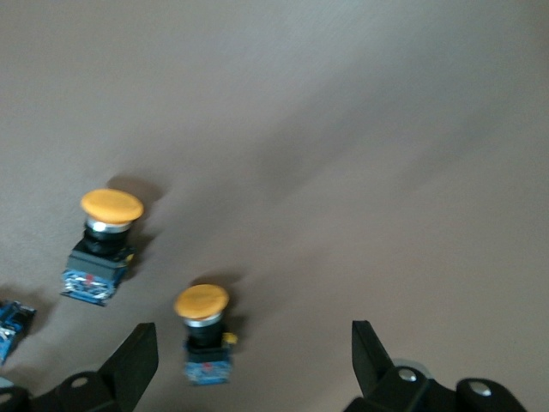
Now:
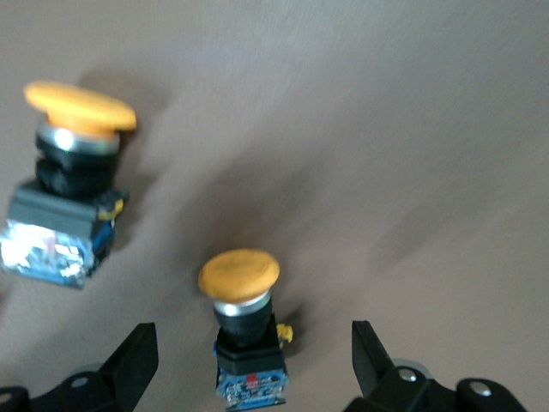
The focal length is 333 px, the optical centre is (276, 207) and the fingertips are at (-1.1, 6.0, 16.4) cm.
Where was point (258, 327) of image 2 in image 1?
[212, 334]
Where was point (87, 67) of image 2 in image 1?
[112, 174]
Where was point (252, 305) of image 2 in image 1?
[209, 320]
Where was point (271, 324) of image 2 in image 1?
[221, 332]
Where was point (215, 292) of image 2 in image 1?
[184, 313]
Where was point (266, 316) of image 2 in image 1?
[218, 327]
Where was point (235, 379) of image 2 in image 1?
[197, 365]
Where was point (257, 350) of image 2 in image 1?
[211, 348]
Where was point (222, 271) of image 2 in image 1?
[190, 299]
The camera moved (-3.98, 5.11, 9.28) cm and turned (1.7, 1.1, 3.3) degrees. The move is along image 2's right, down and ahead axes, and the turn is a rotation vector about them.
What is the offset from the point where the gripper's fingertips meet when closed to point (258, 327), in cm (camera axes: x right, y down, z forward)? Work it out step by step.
In image 1: (212, 334)
Lens distortion: small
With the camera's turn undone = (212, 334) rotated by (-1.7, -1.1, -3.3) degrees = (212, 350)
Parallax in x = 212 - 258 = -46 px
Pixels from centre = 212 - 276 = -64 px
Depth = (focal length * move right - pixels from centre * move ahead) / parallax = (333 * (-3.98) - (-64) * 9.28) / (-46) = (-1325.34 - (-593.92)) / (-46) = -731.42 / (-46) = 15.9 cm
Right of the camera = (x - centre x) * depth / focal length = (258 - 276) * 15.9 / 333 = -0.9 cm
Down from the camera = (y - centre y) * depth / focal length = (327 - 207) * 15.9 / 333 = 5.7 cm
Offset = (right, down, depth) - fingertips = (-0.9, 5.7, 15.9) - (-1.1, 6.0, 16.4) = (0.2, -0.3, -0.5) cm
Would the fingertips close on that exact spot? yes
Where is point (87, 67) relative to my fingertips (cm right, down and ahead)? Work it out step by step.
In image 1: (112, 174)
Lens distortion: small
With the camera's turn undone = (112, 174) rotated by (-1.7, -1.1, -3.3) degrees = (103, 193)
Parallax in y = 193 - 67 = 126 px
Pixels from centre = 193 - 207 = -14 px
Depth = (focal length * move down - pixels from centre * move ahead) / parallax = (333 * 5.11 - (-14) * 9.28) / 126 = (1701.63 - (-129.92)) / 126 = 1831.55 / 126 = 14.5 cm
Right of the camera ≈ -8.4 cm
Down from the camera ≈ -6.2 cm
Offset = (right, down, depth) - fingertips = (-8.4, -6.2, 14.5) - (-1.1, 6.0, 16.4) = (-7.3, -12.2, -1.9) cm
Would the fingertips close on that exact spot? no
